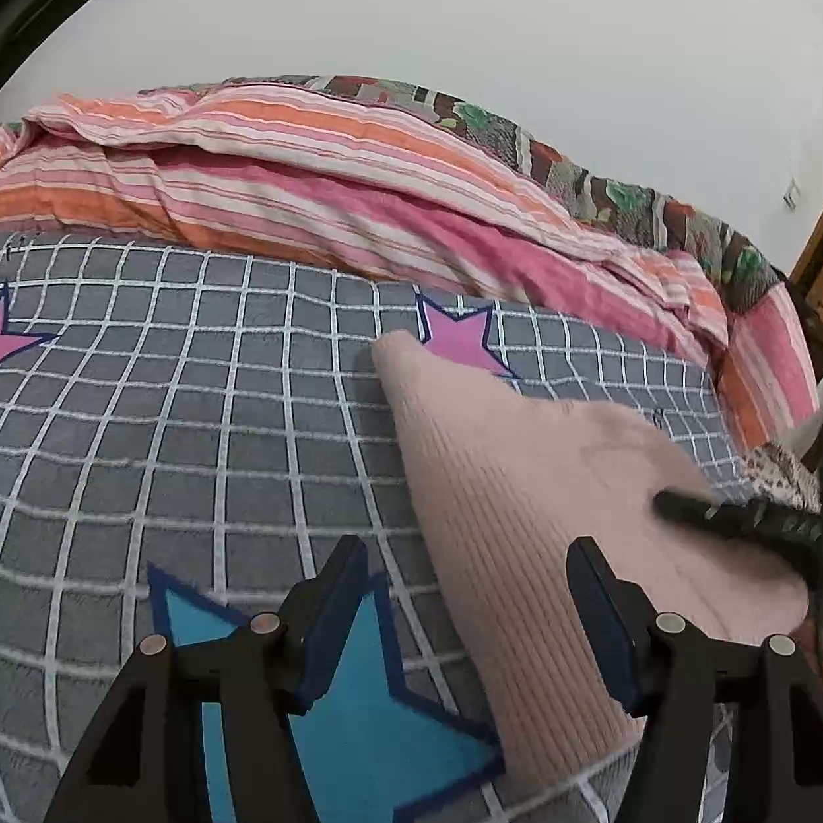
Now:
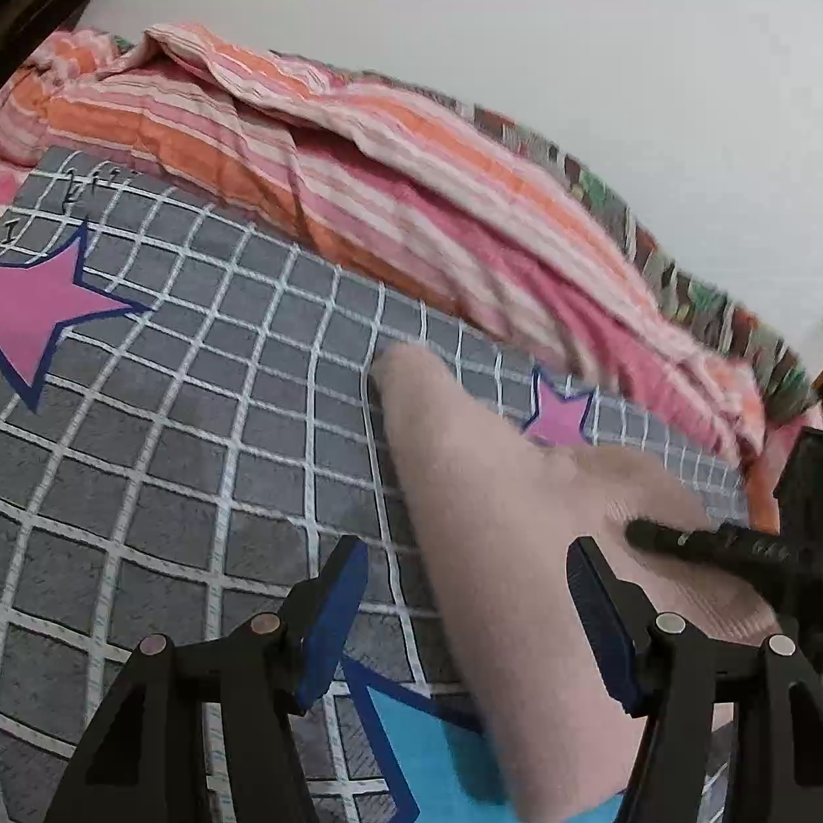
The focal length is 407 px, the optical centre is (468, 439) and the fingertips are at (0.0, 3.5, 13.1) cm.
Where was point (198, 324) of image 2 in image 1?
[95, 335]
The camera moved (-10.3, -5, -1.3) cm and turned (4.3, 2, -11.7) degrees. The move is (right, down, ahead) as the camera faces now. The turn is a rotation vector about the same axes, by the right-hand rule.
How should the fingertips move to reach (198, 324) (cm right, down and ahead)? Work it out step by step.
In image 1: (95, 335)
Lens distortion: too large to triangulate
Depth by eye ≈ 22.4 cm
Right of the camera ≈ -18.4 cm
Down from the camera ≈ -7.8 cm
From the fingertips = (right, down, depth) - fingertips = (-18.4, -7.8, 22.4) - (0.0, 3.5, 13.1) = (-18.4, -11.3, 9.3) cm
Between the fingers? no
